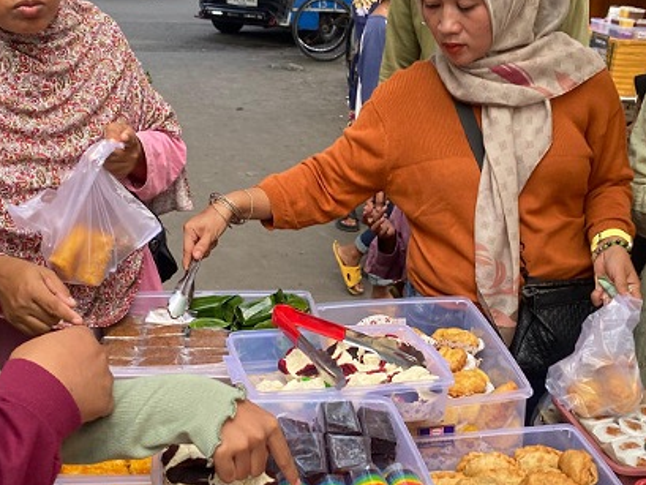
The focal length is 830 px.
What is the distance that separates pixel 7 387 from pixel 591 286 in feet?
5.42

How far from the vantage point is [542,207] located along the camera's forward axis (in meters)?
2.19

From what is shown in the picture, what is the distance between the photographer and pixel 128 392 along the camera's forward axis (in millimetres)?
1258

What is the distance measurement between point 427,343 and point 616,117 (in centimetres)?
83

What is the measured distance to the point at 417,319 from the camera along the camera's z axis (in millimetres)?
2203

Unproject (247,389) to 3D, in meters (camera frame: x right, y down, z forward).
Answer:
(-0.15, 0.30, 1.71)

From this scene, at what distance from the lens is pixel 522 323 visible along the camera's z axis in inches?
87.4

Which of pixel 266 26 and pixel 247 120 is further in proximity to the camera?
pixel 266 26

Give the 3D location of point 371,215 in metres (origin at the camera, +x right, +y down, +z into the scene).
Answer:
(0.21, -0.12, 3.58)

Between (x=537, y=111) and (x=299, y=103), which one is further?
(x=299, y=103)

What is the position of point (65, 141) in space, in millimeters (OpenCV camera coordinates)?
(-657, -259, 2116)

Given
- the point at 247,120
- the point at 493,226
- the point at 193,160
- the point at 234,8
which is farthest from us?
the point at 234,8

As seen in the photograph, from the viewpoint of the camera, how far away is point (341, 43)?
11.8m

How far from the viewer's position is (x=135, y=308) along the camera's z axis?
2296 mm

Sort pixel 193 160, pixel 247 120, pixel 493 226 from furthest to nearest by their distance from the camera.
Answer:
1. pixel 247 120
2. pixel 193 160
3. pixel 493 226

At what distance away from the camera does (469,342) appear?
80.6 inches

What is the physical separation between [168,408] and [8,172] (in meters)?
1.02

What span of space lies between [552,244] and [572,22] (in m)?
1.13

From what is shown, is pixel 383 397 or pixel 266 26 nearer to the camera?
pixel 383 397

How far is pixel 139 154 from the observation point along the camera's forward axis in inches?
86.4

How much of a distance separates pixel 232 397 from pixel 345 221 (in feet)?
15.4

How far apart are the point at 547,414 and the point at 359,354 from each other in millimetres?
601

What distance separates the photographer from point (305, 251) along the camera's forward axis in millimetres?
5588
